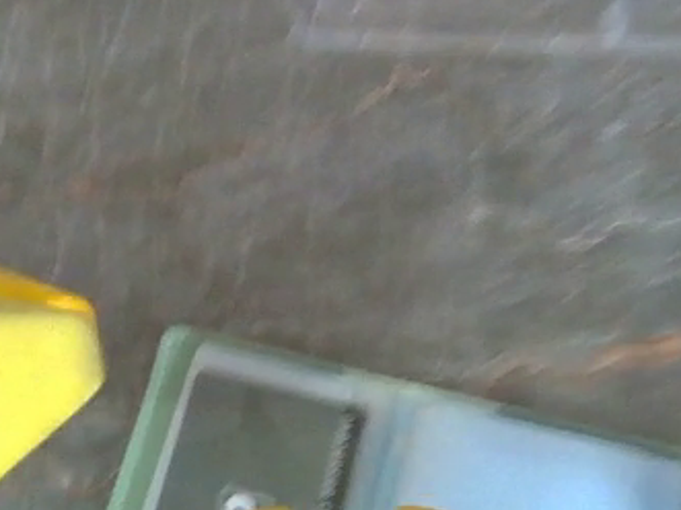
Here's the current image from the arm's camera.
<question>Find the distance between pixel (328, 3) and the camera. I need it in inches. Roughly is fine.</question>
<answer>I'd estimate 10 in.</answer>
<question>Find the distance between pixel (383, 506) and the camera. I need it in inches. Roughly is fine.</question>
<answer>I'd estimate 8 in.</answer>
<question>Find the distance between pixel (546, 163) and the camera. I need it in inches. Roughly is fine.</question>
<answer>I'd estimate 8 in.</answer>
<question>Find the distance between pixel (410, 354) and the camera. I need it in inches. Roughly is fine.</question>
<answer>I'd estimate 8 in.</answer>
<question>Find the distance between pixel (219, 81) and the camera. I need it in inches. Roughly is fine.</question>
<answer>I'd estimate 11 in.</answer>
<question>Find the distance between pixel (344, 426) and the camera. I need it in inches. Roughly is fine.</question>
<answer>I'd estimate 8 in.</answer>
